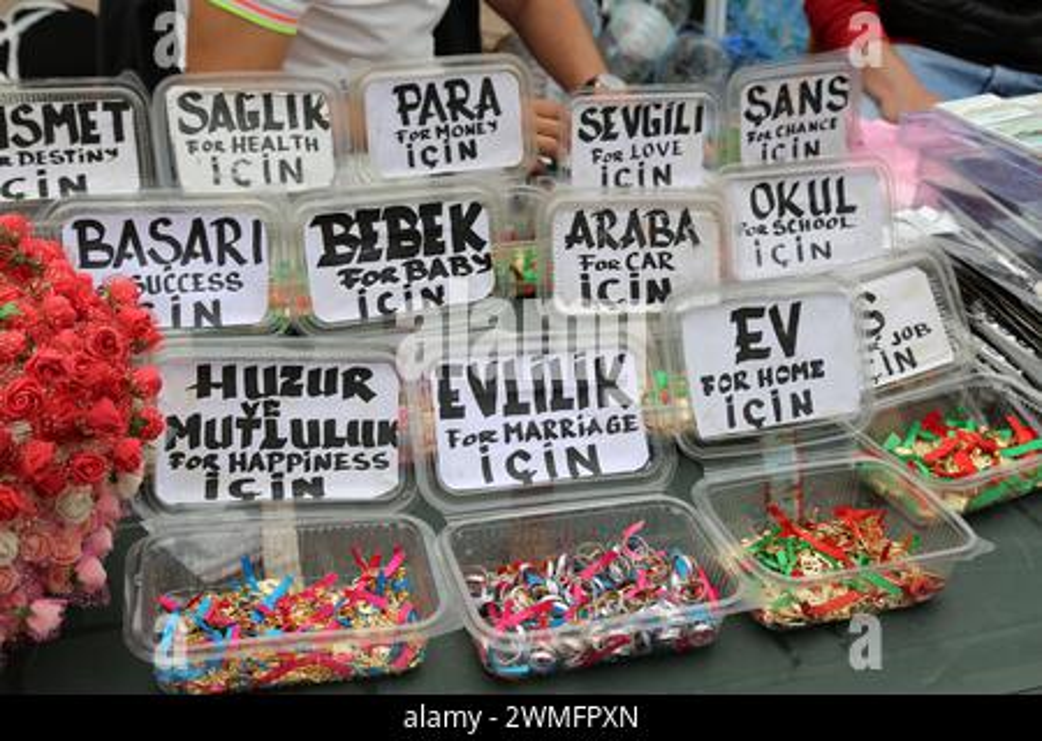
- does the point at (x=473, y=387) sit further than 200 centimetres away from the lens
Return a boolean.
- false
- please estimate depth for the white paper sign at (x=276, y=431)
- 98.0 centimetres
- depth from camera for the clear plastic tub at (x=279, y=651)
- 88.5 centimetres
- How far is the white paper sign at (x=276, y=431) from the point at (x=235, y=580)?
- 8.9 centimetres
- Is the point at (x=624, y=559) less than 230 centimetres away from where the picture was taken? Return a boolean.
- true
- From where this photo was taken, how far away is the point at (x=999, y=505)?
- 103.9 centimetres
